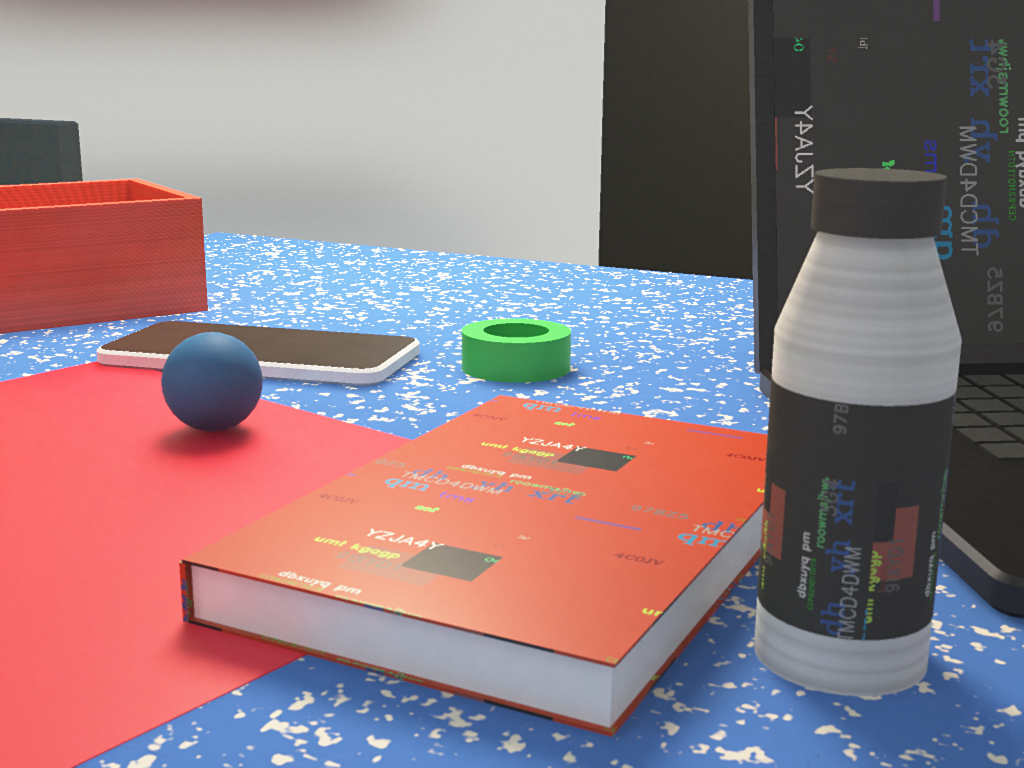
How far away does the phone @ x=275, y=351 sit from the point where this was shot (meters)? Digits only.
0.606
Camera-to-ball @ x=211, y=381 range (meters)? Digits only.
0.488
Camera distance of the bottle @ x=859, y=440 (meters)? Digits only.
0.292
